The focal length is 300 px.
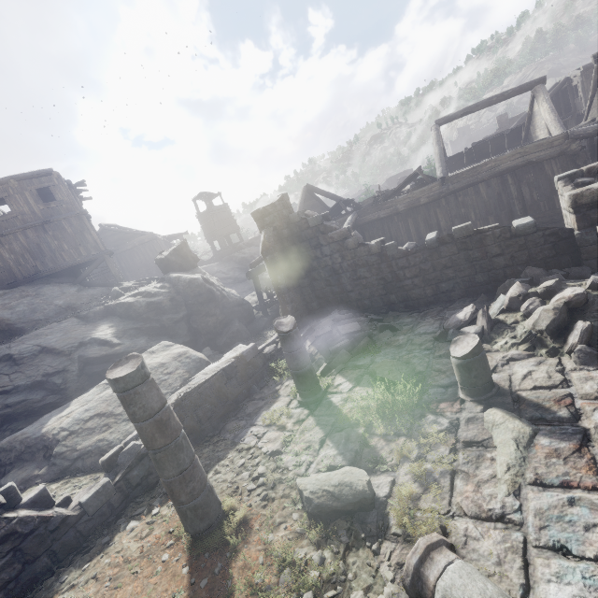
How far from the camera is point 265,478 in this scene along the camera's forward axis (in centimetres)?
563

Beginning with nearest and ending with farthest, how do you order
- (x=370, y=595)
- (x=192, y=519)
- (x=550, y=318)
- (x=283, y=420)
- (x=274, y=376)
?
(x=370, y=595) → (x=192, y=519) → (x=550, y=318) → (x=283, y=420) → (x=274, y=376)

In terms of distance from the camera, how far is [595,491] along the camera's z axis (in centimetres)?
352

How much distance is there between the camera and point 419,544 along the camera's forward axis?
340 centimetres

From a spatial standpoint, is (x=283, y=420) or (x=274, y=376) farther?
(x=274, y=376)

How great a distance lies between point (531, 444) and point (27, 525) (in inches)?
319

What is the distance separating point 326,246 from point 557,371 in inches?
314

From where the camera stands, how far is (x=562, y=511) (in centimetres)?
347

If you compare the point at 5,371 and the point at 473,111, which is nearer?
the point at 5,371

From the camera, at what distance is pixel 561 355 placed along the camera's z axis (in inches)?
228

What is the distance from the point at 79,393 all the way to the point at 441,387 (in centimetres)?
1332

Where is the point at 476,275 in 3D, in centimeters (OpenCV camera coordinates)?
(572, -77, 966)

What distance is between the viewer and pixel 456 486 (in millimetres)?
4238

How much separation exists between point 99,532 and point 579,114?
37918 mm

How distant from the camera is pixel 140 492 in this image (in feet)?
21.2

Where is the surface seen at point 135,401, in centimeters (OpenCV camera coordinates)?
(-231, 144, 421)

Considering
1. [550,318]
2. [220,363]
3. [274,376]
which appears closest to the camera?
[550,318]

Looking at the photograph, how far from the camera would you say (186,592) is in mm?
4090

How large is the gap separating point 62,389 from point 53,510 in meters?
7.88

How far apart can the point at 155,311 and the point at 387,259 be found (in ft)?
38.4

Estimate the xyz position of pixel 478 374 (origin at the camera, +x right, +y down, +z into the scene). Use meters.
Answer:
(3.26, 1.36, 5.42)

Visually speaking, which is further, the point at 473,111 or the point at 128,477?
the point at 473,111

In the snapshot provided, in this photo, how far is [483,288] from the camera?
9711mm
